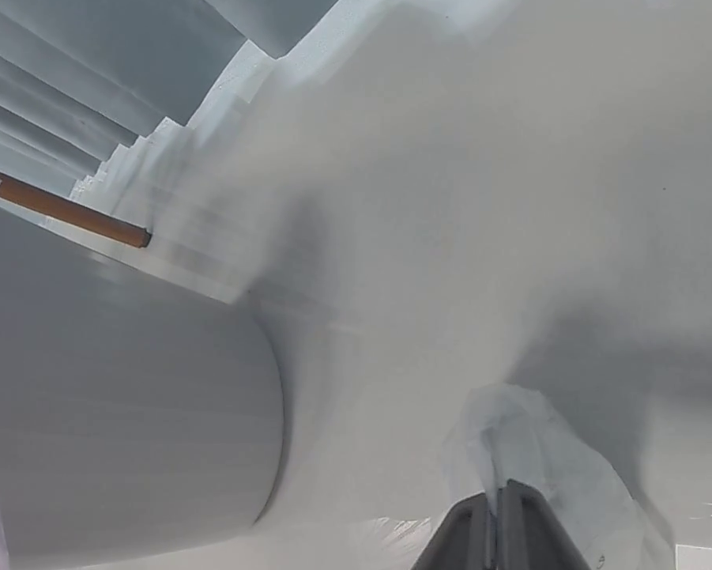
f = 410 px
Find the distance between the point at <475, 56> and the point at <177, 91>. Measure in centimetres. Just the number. 41
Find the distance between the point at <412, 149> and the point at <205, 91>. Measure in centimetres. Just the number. 39
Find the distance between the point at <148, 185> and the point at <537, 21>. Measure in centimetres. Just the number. 64
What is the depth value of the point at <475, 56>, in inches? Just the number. 10
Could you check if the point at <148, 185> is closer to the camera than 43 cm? No
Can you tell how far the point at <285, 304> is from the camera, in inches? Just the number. 12
